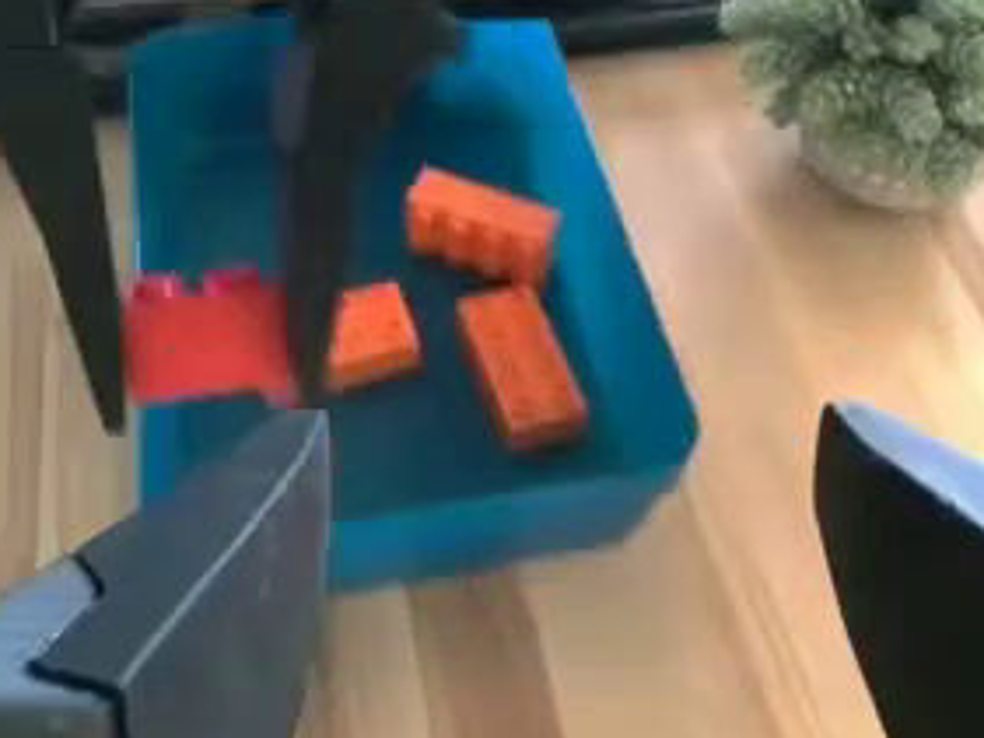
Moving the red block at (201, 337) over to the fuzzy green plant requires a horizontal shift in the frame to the right.
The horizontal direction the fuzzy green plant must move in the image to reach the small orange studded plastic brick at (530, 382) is left.
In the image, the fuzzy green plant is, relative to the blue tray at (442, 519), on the right.
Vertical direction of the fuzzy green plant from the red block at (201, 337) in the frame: up
